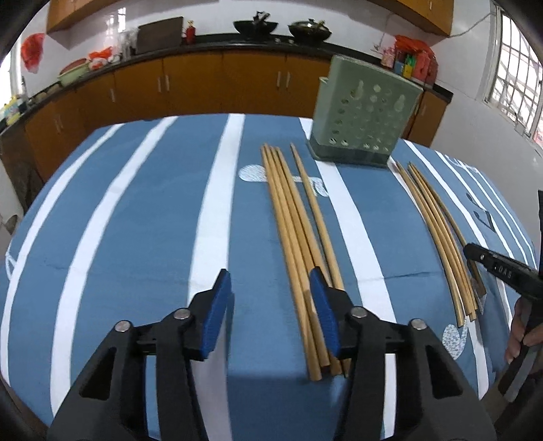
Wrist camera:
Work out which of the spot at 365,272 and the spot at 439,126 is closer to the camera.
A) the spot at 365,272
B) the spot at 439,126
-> A) the spot at 365,272
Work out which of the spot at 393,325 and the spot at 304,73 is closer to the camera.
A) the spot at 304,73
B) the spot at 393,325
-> B) the spot at 393,325
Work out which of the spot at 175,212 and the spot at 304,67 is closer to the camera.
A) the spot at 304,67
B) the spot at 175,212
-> B) the spot at 175,212
